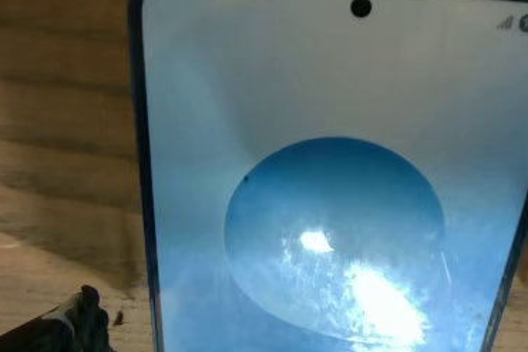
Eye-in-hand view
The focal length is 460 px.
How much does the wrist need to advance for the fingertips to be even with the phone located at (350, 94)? 0.9 cm.
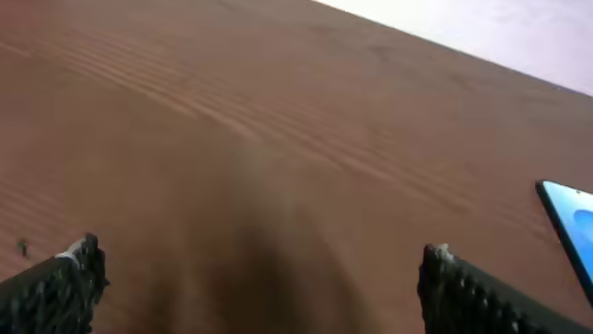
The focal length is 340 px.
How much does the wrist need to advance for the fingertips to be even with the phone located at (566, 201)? 18.4 cm.
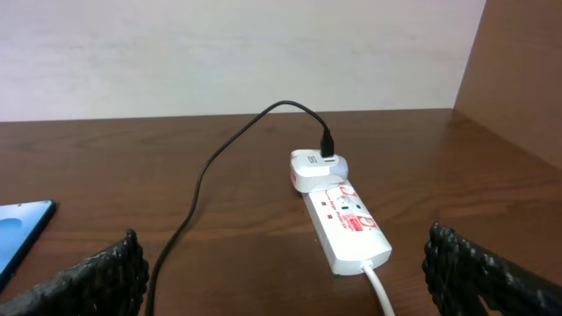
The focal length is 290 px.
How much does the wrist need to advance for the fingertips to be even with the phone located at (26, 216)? 19.3 cm.
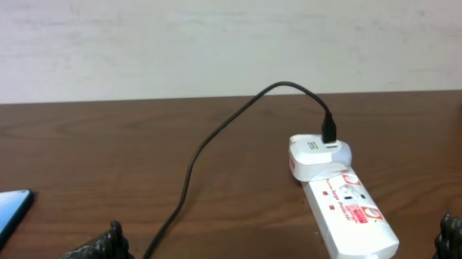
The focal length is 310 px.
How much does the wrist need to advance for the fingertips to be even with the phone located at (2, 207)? 19.3 cm.
